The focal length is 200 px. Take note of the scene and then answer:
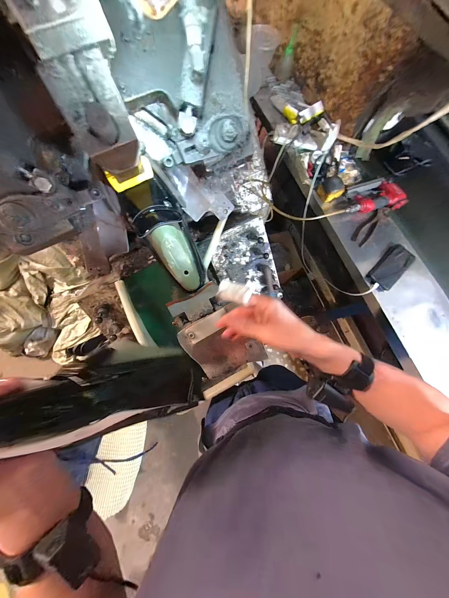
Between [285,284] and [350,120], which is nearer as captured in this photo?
[350,120]

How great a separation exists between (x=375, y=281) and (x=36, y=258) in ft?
7.346

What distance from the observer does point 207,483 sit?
11.30 inches

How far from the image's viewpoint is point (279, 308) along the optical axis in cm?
30.1

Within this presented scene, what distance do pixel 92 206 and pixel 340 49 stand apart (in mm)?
962

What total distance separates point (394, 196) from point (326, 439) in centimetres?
91.0

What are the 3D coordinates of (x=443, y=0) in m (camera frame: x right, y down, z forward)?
(0.500, -0.681, 0.462)

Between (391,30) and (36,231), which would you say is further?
(391,30)

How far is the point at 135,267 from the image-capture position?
573 millimetres

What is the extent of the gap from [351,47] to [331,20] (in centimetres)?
11.8

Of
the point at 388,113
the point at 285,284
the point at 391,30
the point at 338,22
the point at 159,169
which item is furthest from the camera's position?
the point at 285,284

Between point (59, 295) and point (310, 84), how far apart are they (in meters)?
2.076

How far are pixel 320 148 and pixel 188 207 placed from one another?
27.62 inches

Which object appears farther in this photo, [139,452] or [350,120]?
[139,452]

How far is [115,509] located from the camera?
2.844ft

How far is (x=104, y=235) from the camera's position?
401mm

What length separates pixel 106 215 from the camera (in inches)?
15.44

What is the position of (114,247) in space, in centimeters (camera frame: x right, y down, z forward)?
(-22.9, -10.8, 42.1)

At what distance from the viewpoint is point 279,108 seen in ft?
2.843

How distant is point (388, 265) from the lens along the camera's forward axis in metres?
0.722

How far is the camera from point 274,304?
298mm

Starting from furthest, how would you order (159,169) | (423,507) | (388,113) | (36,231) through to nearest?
1. (388,113)
2. (159,169)
3. (36,231)
4. (423,507)

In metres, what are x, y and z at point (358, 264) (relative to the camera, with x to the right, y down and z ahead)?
(0.491, -0.125, 0.740)
